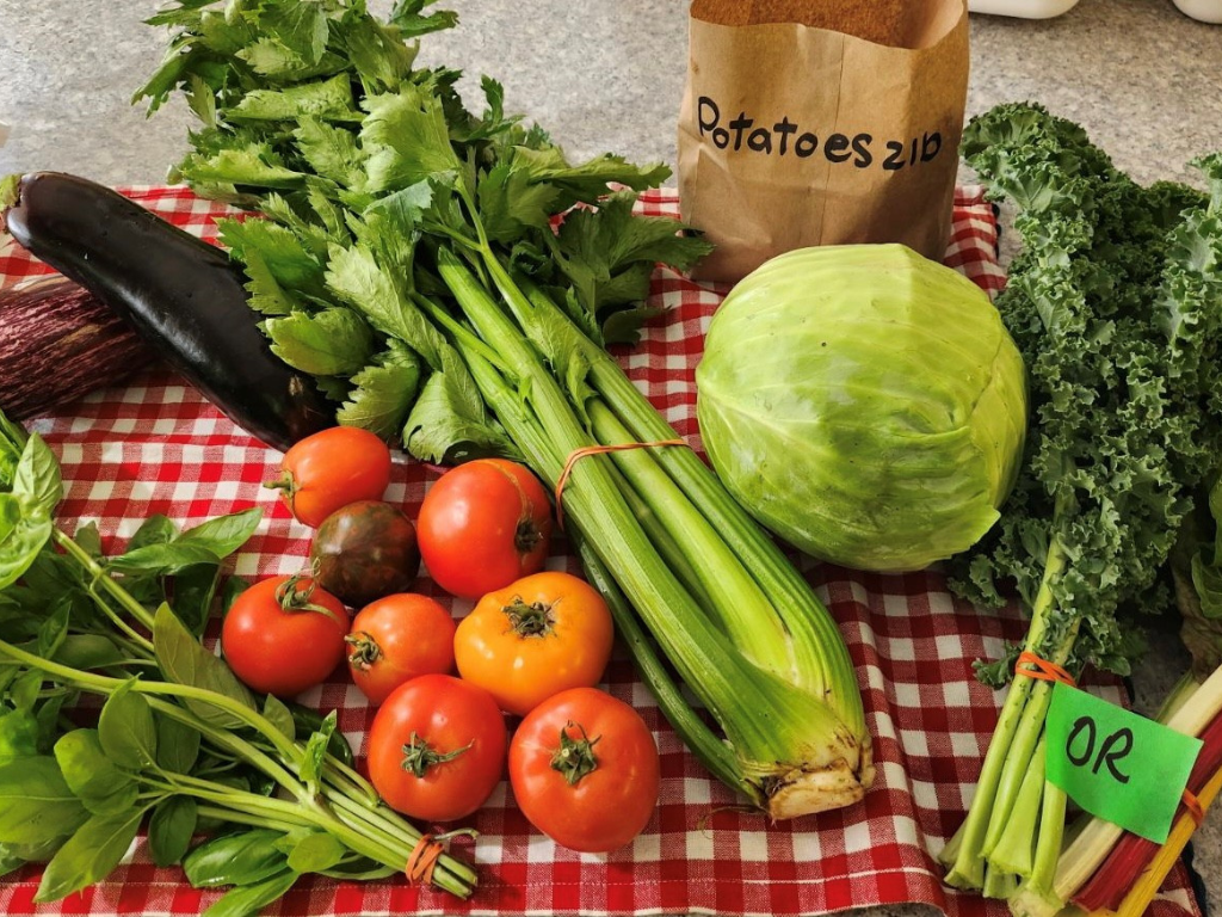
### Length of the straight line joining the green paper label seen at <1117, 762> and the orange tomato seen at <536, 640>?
Around 10.8 in.

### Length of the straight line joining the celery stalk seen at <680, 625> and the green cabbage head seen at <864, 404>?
Around 5.4 in.

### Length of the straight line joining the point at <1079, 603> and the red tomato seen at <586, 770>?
Around 9.6 in.

